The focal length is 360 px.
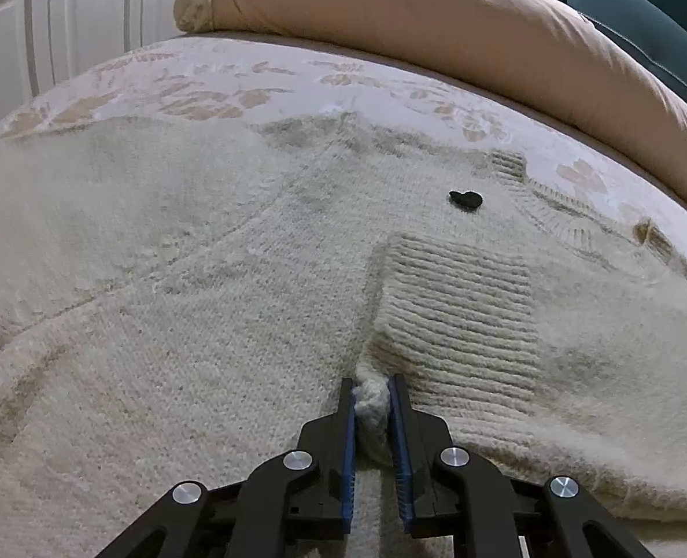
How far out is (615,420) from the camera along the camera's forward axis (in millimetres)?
120

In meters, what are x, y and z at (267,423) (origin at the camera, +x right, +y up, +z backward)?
(-0.025, -0.045, -0.106)

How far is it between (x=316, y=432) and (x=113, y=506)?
0.071 metres

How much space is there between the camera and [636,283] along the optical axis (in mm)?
192

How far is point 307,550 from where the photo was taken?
8.1 cm

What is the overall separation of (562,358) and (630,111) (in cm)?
52.7

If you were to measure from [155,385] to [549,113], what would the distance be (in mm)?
593

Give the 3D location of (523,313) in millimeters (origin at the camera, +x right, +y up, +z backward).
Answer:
(82, -15, -149)

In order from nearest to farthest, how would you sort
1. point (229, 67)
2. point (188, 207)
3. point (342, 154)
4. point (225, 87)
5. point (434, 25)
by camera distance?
point (188, 207) < point (342, 154) < point (225, 87) < point (229, 67) < point (434, 25)

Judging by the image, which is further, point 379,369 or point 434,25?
point 434,25

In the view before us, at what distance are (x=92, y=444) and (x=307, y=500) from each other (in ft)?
0.255

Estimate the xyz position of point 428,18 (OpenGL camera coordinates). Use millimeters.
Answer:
(113, 380, -407)

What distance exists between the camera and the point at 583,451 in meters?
0.104

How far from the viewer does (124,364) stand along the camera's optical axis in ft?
0.356

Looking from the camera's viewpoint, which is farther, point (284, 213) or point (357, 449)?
point (284, 213)

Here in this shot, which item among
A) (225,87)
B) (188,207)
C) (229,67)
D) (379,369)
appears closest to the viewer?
(379,369)

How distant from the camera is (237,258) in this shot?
0.151m

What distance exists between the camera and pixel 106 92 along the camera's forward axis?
10.23 inches

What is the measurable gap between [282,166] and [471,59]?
40.8cm

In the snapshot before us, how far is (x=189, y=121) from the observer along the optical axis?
0.763ft

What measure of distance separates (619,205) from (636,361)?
227 mm

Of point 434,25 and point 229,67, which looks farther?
point 434,25

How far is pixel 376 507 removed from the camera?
92mm
